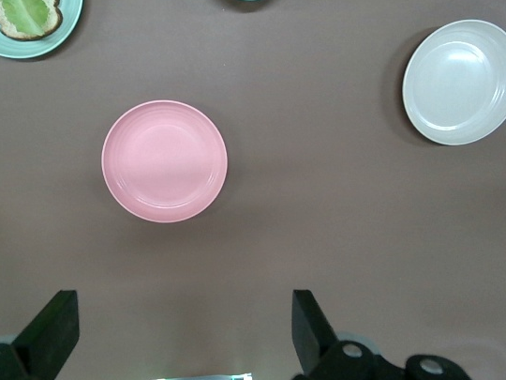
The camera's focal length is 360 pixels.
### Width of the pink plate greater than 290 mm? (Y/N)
N.

